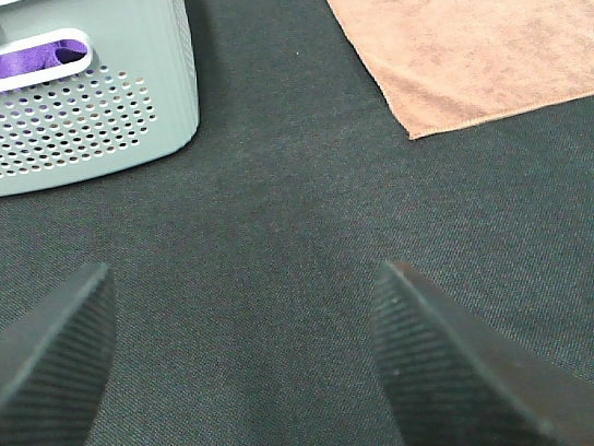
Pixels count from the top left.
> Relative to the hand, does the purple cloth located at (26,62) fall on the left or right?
left
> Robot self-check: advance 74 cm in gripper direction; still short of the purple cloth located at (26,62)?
No
